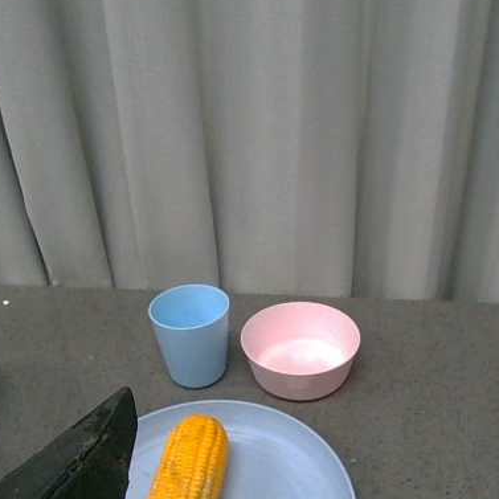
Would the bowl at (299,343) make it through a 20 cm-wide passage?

yes

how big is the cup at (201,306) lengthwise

10.4 cm

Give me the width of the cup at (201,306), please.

6.6 cm

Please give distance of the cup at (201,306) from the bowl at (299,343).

11.6 cm

